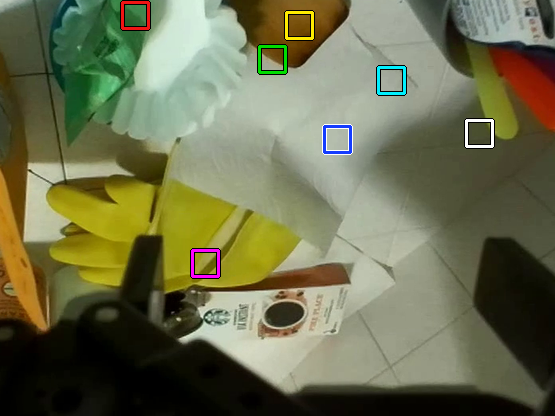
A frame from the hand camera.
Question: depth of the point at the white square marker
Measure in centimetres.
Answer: 58 cm.

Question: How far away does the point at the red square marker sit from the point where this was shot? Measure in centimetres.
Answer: 33 cm.

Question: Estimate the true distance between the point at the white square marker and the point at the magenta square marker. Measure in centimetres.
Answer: 29 cm.

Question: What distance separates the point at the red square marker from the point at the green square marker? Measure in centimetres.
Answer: 13 cm.

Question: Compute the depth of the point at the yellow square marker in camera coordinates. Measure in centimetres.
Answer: 43 cm.

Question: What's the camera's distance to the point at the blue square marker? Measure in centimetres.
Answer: 52 cm.

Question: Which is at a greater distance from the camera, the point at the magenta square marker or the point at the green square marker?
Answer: The point at the magenta square marker.

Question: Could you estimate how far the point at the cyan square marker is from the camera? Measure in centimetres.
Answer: 50 cm.

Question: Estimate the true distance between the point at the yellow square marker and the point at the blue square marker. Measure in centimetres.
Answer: 12 cm.

